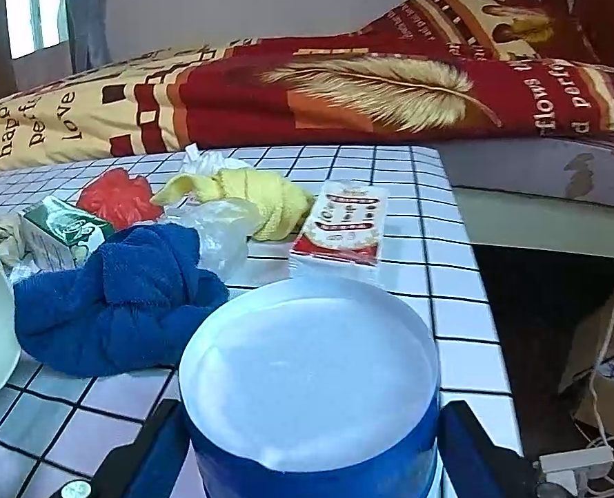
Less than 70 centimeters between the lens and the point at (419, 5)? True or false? False.
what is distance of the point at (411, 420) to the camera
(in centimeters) 8.6 centimeters.
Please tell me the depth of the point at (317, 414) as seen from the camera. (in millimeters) 92 millimeters.
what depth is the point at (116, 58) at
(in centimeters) 198.0 centimeters.
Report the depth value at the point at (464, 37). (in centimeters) 117.3 centimeters.
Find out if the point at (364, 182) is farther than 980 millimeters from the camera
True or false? False.
